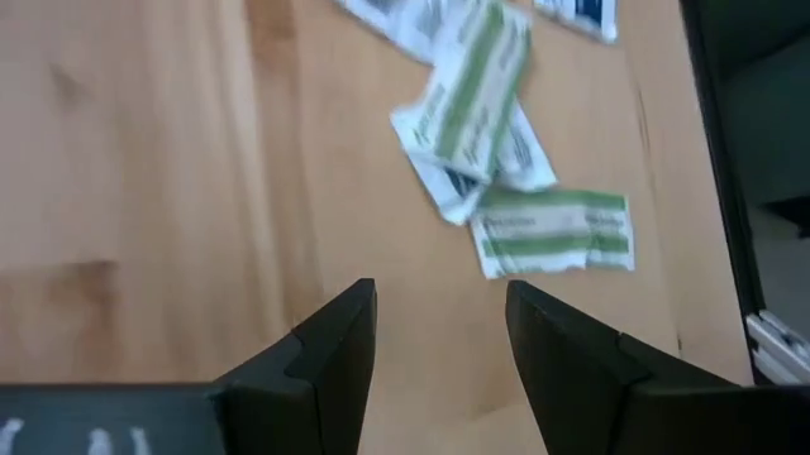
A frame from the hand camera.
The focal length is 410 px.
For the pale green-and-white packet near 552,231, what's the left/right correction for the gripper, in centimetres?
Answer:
5.0 centimetres to the right
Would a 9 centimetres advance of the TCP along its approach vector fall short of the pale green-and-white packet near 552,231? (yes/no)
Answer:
no
